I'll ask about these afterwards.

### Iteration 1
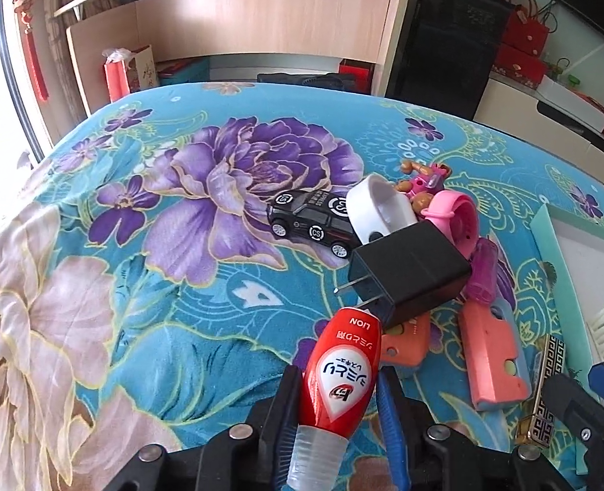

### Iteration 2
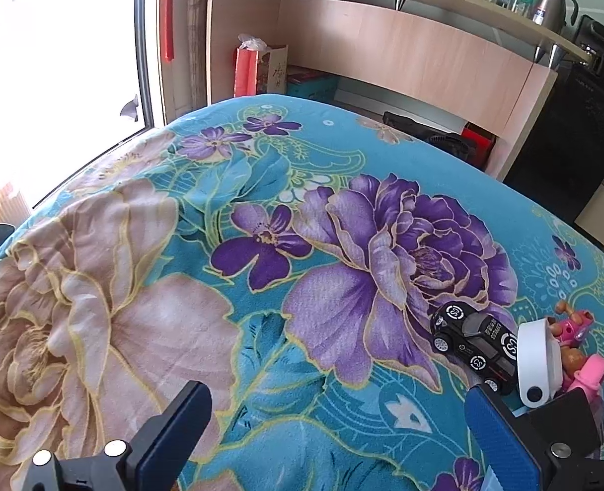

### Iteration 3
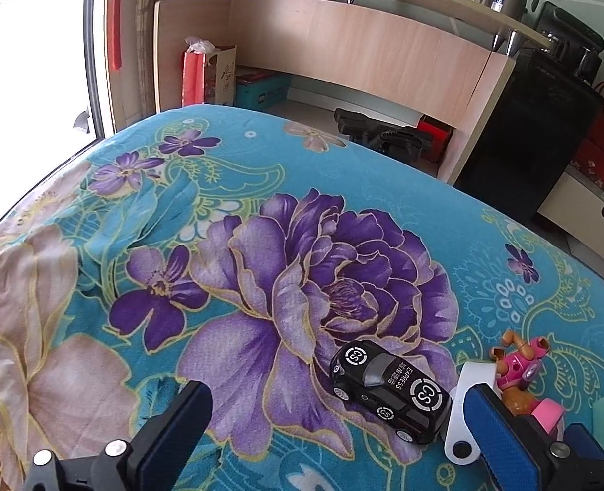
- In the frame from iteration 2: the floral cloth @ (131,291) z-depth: 176 millimetres
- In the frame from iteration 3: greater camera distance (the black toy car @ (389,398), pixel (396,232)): pixel (396,232)
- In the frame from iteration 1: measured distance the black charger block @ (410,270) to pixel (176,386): 134 millimetres
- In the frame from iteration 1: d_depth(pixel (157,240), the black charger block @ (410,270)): 65 millimetres
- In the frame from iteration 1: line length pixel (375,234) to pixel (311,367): 89 millimetres
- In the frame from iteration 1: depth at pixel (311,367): 110 millimetres
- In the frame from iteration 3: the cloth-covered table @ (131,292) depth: 173 millimetres
